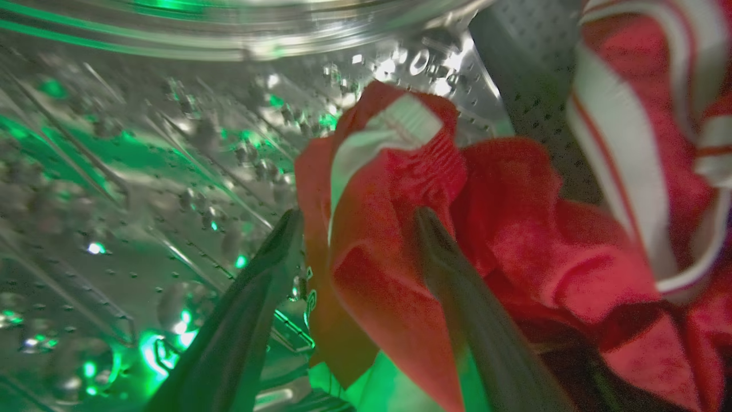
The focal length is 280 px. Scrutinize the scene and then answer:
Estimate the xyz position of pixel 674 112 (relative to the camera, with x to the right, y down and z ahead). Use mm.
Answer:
(131, -37, 112)

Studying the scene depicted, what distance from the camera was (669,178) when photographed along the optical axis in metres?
0.112

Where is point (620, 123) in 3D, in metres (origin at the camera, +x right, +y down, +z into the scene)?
(0.116, -0.034, 0.123)

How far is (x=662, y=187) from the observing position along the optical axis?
113 mm

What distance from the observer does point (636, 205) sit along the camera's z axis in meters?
0.117

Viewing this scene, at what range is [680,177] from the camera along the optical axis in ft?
0.361

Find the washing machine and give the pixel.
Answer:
[143,170]

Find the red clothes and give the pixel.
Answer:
(515, 228)

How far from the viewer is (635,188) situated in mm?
118

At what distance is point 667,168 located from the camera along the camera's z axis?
4.45 inches

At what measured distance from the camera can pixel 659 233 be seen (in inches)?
4.39

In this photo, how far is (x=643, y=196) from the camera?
0.117m
